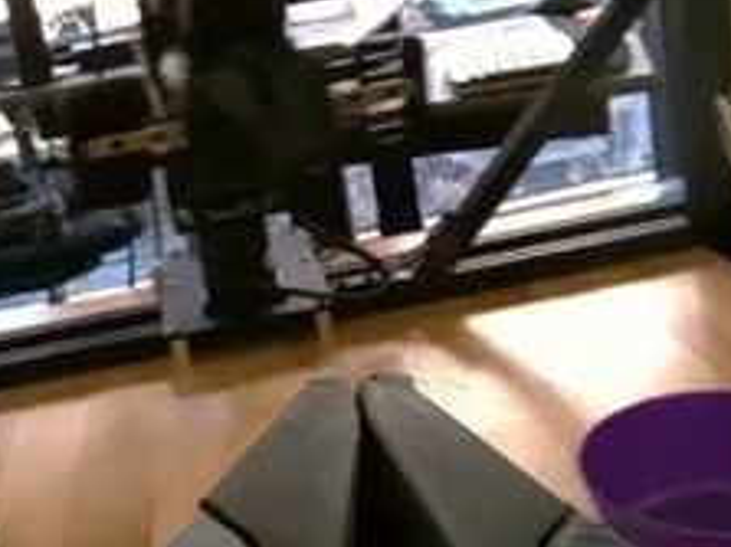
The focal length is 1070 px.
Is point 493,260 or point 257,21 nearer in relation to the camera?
point 257,21

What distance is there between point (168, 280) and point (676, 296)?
390 mm

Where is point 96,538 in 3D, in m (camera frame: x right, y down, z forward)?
(-0.144, 0.141, 0.558)

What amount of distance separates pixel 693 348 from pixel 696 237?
18.0 centimetres

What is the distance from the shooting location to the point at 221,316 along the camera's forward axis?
79.1 cm

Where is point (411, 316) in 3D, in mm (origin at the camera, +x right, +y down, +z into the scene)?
(32, 31, 808)

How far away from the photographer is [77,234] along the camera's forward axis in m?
2.47

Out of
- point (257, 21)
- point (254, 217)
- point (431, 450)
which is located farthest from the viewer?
point (254, 217)

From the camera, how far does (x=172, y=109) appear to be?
21.47 inches

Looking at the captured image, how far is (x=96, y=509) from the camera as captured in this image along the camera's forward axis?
0.59 meters

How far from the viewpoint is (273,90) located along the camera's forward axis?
1.791 ft

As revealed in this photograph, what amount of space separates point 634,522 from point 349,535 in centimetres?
39.8

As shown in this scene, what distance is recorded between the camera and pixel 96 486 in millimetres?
614

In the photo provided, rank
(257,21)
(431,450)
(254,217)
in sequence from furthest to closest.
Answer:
(254,217) > (257,21) > (431,450)

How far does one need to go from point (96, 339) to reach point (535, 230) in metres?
0.36

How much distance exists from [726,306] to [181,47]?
1.353ft

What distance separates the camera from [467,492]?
0.253 feet

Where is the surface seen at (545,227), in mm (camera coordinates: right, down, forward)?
(142, -38, 874)

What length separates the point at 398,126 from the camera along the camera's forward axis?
0.60m

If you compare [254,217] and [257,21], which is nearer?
[257,21]

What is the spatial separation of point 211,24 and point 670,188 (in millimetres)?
463

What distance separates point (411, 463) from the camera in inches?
3.26
